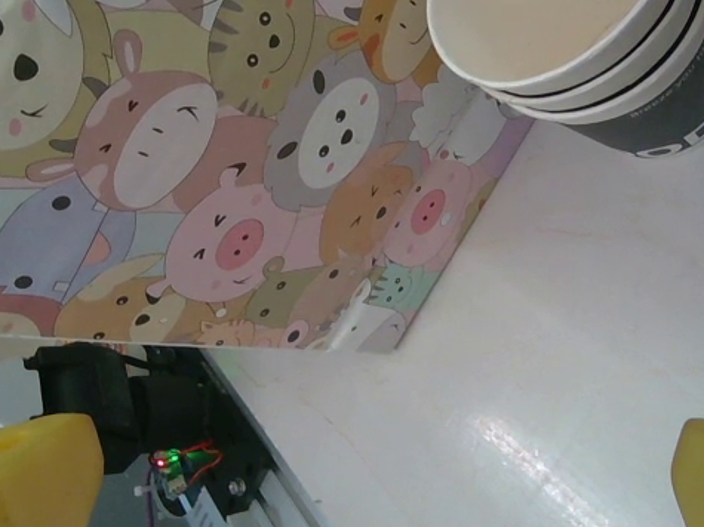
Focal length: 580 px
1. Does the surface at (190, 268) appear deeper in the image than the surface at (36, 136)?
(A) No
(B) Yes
(B) Yes
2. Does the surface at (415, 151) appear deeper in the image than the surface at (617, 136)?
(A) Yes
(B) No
(A) Yes
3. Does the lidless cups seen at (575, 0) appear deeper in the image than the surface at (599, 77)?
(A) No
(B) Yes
(B) Yes
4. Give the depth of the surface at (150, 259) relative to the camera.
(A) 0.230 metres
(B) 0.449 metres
(A) 0.230 metres
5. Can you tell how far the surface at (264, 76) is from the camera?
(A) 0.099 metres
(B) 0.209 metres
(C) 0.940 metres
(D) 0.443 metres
(B) 0.209 metres
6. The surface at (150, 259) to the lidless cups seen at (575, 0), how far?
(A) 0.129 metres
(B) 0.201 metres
(B) 0.201 metres
